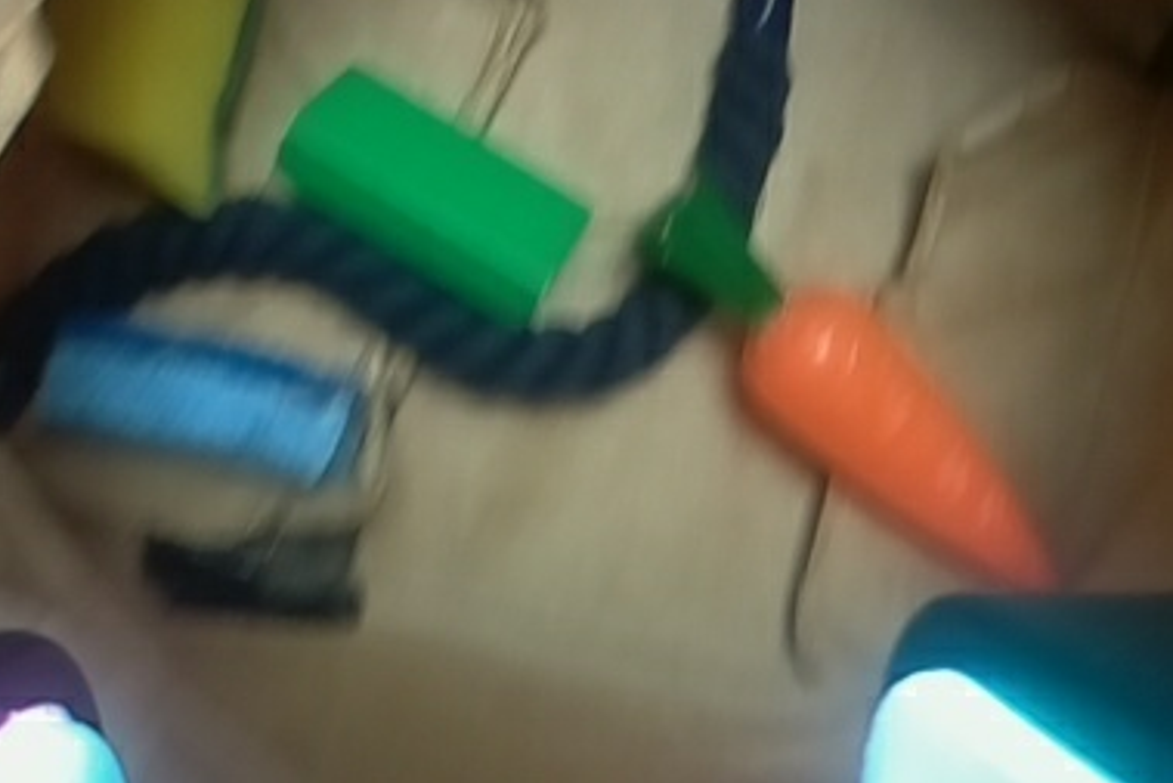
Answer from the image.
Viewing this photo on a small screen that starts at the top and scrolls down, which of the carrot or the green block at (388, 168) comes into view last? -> the carrot
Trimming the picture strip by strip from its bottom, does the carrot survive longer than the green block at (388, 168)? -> no
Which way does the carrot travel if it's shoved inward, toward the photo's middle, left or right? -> left
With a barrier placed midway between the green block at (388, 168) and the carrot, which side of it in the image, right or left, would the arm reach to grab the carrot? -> right
